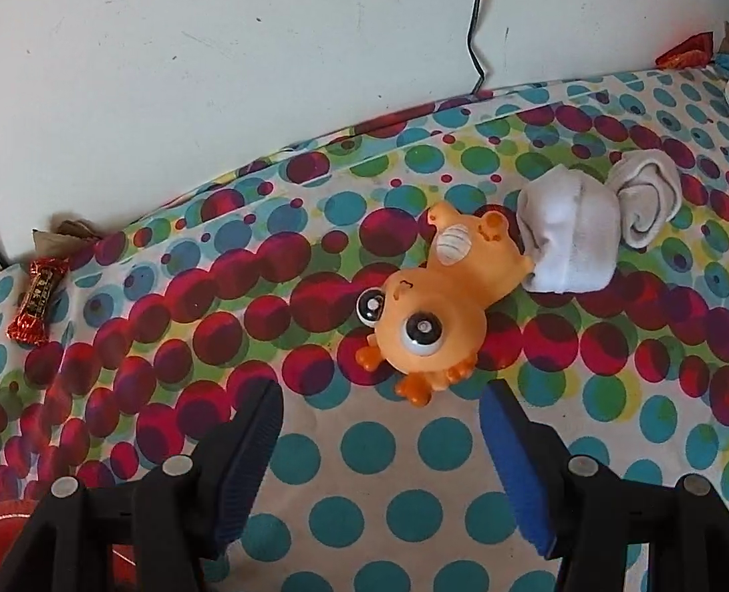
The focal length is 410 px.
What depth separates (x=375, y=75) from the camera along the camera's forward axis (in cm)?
22.5

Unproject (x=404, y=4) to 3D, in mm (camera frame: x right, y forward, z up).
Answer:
(21, 185, 161)

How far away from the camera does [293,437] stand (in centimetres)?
18.0

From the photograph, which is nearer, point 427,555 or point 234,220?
point 427,555

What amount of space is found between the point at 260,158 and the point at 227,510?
230 millimetres

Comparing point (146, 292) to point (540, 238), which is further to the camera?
point (146, 292)

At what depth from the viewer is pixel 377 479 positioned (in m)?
0.168

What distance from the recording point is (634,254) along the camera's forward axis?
19.4 cm

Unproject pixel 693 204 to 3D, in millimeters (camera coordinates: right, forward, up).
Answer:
(216, 201, 58)

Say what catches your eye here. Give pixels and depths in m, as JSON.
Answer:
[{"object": "orange toy", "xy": [433, 307], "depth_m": 0.150}, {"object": "polka-dot cloth", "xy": [373, 456], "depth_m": 0.173}]

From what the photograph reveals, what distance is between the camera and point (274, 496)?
0.554 feet

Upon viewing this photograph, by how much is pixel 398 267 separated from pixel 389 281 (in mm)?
41

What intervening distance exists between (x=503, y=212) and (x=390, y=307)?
0.334ft

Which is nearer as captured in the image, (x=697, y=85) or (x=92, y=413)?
(x=92, y=413)

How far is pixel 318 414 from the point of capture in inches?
7.22

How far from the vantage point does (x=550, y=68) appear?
9.88 inches

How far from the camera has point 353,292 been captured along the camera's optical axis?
0.207 metres
